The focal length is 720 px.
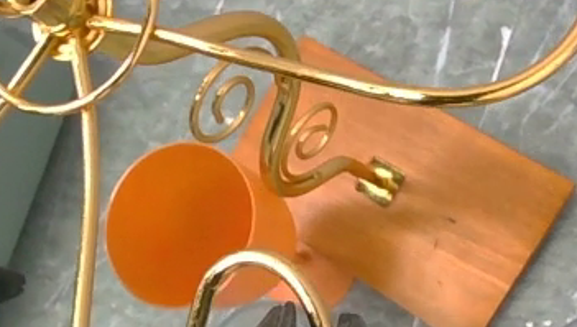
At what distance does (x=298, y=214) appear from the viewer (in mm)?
489

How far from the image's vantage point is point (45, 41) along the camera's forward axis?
20.0 cm

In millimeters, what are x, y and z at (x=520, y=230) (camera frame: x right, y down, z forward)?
(141, 41, 423)

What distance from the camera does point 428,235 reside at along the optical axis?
0.45 metres

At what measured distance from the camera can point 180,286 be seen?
0.39 m

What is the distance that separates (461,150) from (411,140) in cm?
3.3

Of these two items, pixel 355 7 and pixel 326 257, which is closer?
pixel 326 257

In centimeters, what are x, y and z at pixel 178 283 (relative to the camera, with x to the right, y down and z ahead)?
(-6.0, 6.6, 39.4)

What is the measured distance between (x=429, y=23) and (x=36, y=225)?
0.35 meters

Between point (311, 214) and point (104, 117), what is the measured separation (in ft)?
0.69

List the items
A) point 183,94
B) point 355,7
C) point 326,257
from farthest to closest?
point 183,94, point 355,7, point 326,257

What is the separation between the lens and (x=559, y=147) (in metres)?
0.44

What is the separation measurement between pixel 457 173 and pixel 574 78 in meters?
0.10

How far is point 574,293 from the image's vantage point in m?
0.42

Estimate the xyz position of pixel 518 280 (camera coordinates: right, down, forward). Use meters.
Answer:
(0.144, 0.073, 0.432)

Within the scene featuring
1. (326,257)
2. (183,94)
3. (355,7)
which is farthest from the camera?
(183,94)

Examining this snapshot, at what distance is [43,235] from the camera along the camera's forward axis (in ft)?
1.95

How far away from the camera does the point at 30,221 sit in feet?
1.98

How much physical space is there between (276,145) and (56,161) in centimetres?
34.6

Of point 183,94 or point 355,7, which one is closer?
point 355,7

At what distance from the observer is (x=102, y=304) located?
1.828ft

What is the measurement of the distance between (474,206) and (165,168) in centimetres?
19.1
